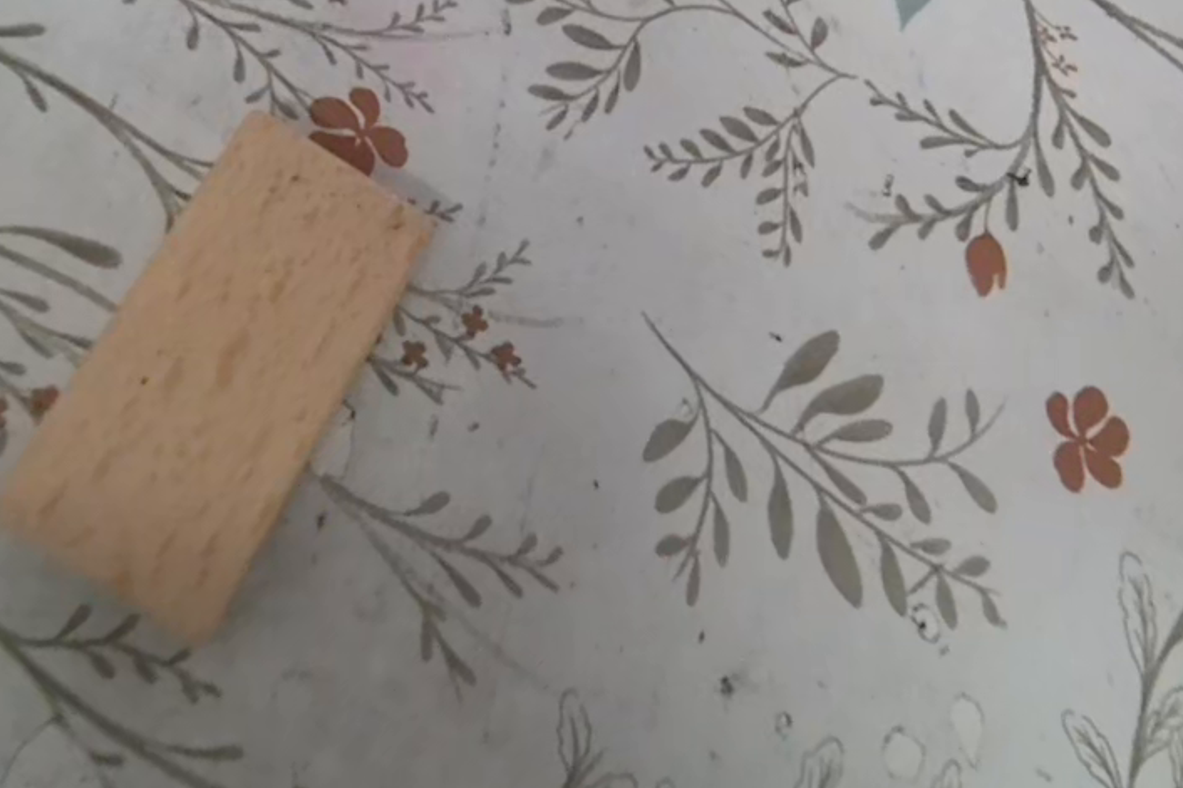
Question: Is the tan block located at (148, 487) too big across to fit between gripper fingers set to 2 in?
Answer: no

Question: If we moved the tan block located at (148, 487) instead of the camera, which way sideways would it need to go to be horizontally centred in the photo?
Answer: right

